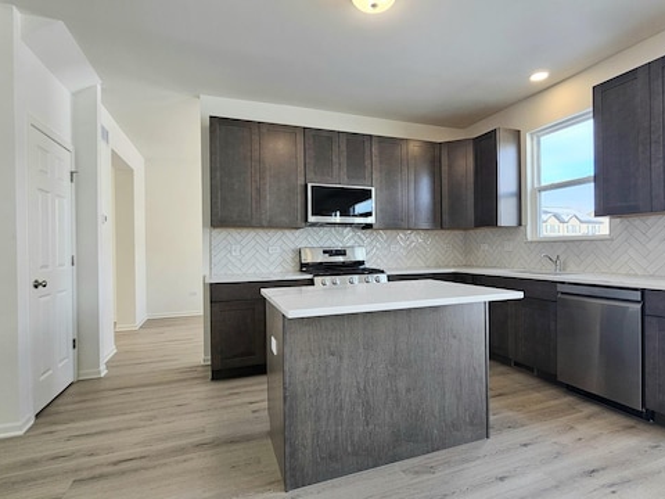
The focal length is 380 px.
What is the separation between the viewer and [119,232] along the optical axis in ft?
20.3

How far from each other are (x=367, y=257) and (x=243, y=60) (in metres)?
2.49

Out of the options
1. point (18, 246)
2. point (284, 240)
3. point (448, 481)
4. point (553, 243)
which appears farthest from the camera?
point (284, 240)

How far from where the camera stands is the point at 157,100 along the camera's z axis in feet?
14.0

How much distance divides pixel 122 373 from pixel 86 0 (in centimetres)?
311

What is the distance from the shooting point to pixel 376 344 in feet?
6.57

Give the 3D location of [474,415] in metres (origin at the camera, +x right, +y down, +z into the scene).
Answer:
(0.84, 0.98, 2.20)

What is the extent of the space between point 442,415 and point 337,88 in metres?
3.13

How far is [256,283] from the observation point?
3.67 meters

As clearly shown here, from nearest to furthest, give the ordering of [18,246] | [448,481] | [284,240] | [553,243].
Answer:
1. [448,481]
2. [18,246]
3. [553,243]
4. [284,240]

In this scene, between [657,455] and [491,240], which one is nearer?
[657,455]

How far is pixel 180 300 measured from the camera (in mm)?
7247

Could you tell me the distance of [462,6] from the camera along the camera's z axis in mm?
2449

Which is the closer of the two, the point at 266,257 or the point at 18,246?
the point at 18,246

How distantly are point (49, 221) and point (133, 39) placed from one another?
1533 mm

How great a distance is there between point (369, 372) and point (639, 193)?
7.75ft

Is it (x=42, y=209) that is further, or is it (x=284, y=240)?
(x=284, y=240)

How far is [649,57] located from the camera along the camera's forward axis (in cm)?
276

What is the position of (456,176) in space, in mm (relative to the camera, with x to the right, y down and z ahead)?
(1518, -886, 4550)

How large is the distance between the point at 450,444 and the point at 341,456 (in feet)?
2.19

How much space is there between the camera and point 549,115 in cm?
370

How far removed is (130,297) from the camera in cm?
614

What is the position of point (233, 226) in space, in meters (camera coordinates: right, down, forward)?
(-0.99, -0.23, 3.98)
